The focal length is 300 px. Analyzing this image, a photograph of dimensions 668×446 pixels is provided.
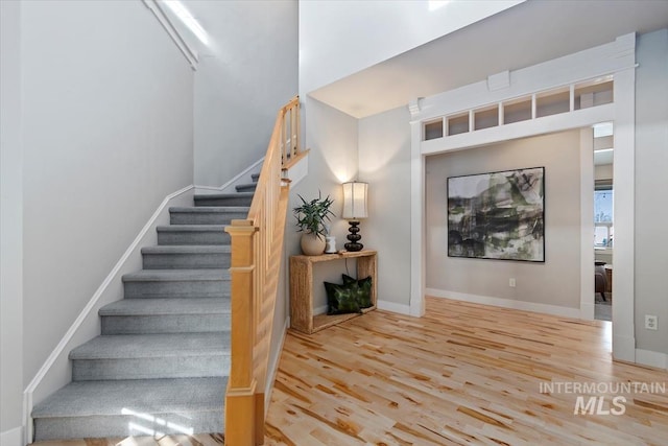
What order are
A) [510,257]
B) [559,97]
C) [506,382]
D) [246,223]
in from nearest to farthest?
[246,223] → [506,382] → [559,97] → [510,257]

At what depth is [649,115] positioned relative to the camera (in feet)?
7.34

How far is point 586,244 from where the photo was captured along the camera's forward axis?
338cm

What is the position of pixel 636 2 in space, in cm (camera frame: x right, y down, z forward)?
(197, -144, 193)

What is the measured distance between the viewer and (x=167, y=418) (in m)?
1.49

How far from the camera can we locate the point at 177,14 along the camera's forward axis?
3686 mm

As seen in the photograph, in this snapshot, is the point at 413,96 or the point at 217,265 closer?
the point at 217,265

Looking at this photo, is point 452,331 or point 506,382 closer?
point 506,382

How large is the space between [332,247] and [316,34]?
235 cm

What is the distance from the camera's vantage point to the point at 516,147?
3.86m

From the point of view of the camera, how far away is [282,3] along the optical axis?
188 inches

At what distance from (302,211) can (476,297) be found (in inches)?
110

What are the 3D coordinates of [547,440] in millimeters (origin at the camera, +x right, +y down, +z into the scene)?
(1067, 1085, 1479)

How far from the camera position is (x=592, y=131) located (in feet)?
10.9

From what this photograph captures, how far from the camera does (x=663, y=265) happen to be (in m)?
2.20

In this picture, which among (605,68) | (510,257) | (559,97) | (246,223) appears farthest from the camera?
(510,257)

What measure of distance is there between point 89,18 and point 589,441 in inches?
150

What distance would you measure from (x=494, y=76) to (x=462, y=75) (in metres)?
0.29

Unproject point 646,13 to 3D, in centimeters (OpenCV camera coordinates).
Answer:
(215, -144, 203)

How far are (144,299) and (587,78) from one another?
156 inches

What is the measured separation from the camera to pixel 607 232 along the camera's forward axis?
5.91 m

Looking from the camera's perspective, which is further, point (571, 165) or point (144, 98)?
point (571, 165)

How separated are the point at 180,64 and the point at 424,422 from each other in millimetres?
3864
